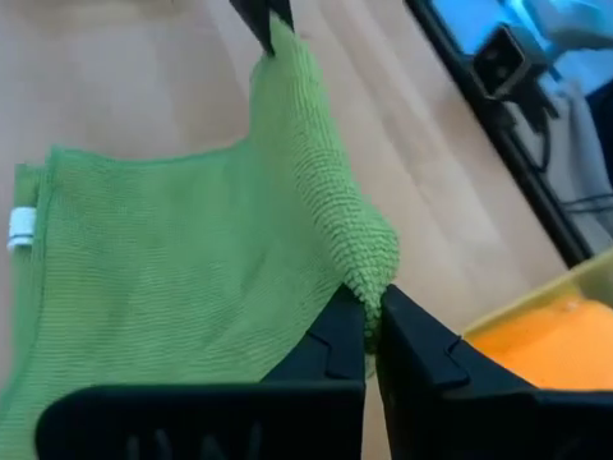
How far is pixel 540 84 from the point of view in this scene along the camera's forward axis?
310 millimetres

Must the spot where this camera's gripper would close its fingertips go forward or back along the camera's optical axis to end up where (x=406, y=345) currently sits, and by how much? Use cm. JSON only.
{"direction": "back", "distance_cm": 3.8}

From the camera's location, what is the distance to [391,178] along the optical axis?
0.28 metres

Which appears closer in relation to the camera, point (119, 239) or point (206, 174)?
point (119, 239)

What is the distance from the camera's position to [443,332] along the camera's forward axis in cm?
7.4

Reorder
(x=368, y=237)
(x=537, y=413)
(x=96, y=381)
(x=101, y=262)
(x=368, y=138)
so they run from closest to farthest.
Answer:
1. (x=537, y=413)
2. (x=368, y=237)
3. (x=96, y=381)
4. (x=101, y=262)
5. (x=368, y=138)

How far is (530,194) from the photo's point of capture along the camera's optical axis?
12.32 inches

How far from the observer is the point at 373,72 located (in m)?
0.33

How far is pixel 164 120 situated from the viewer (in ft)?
0.84

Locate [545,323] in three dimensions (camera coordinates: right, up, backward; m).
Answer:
(0.139, -0.054, -0.229)

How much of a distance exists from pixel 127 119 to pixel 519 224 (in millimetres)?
273

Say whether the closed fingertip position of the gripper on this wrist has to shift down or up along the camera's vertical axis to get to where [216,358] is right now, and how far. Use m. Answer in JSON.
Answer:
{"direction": "down", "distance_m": 0.037}

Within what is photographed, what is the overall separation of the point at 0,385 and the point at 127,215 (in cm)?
9.1

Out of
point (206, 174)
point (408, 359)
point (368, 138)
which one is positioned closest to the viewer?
point (408, 359)

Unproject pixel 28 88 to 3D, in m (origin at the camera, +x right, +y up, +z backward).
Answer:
(-0.156, 0.080, -0.243)

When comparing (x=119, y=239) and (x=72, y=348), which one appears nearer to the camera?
(x=72, y=348)

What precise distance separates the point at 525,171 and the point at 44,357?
332 mm

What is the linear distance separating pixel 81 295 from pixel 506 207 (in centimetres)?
27.7

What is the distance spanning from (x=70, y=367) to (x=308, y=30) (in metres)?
0.28

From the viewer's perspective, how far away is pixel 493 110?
336 millimetres

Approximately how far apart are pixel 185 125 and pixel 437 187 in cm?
17.3

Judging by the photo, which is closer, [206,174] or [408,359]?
[408,359]

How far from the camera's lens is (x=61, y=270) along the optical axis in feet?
0.66

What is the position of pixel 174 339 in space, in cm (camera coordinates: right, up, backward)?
(-6.1, -5.1, -19.5)

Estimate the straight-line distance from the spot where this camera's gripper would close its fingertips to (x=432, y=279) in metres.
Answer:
0.16

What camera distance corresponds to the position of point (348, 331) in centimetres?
7.6

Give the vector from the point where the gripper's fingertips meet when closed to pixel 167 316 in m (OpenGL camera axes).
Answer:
(-0.083, -0.021, -0.091)
